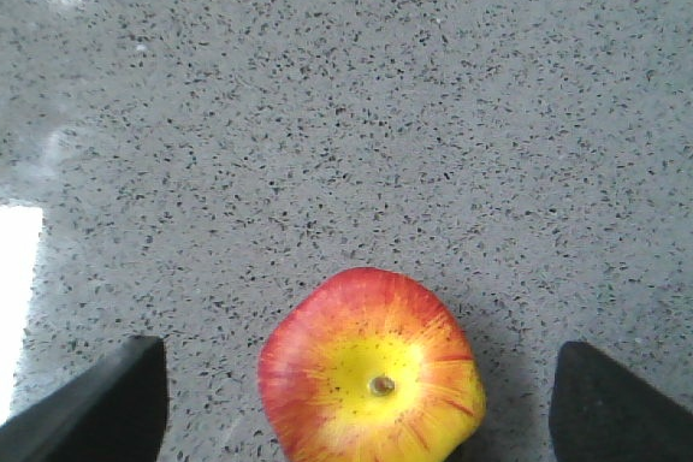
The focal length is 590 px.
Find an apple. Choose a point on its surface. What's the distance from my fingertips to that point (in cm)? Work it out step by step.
Where the fingertips would meet: at (364, 381), depth ≈ 12.0 cm
Apple: at (372, 390), depth ≈ 16.7 cm
Forward = object depth - fingertip depth = 16.7 - 12.0 = 4.7 cm
Right of the fingertips ≈ 0.2 cm
Down from the fingertips ≈ 1.4 cm
Distance = √(forward² + right² + down²) = √(4.7² + 0.2² + 1.4²) = 4.9 cm
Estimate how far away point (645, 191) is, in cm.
26.5
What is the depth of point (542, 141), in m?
0.269
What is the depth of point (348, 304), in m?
0.174
